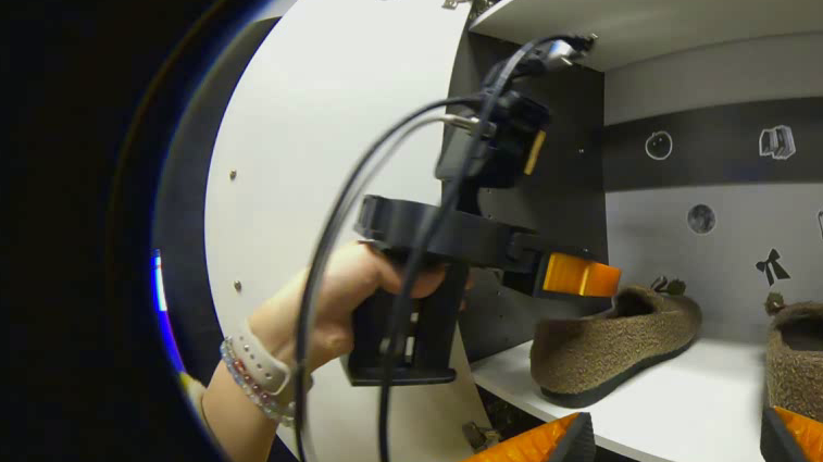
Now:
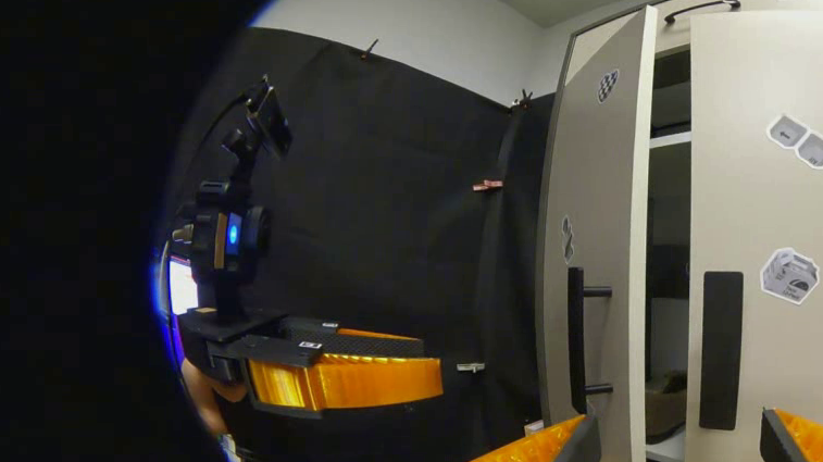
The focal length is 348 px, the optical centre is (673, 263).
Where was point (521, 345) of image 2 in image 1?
hidden
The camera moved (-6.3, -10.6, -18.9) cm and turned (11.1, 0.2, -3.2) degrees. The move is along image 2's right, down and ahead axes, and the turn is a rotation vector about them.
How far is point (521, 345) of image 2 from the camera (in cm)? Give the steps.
Match in image 1: hidden, so can't triangulate
Depth ~ 104.1 cm
